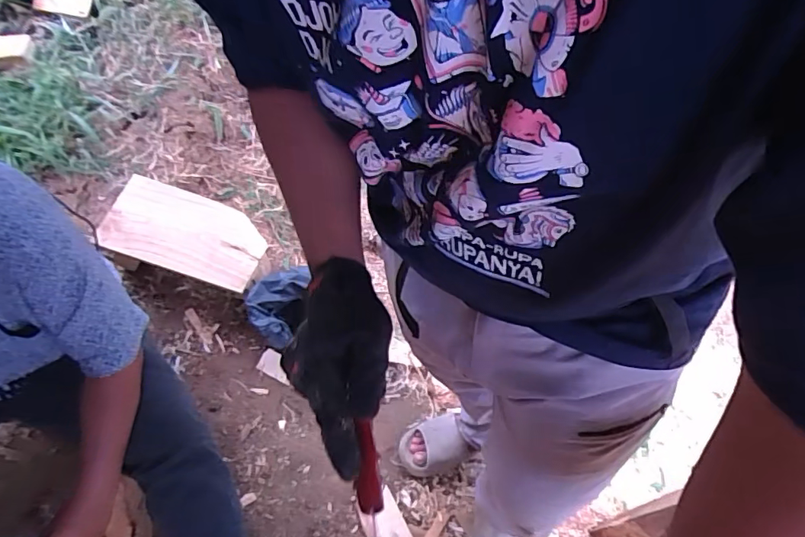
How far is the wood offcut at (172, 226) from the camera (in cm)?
118.4
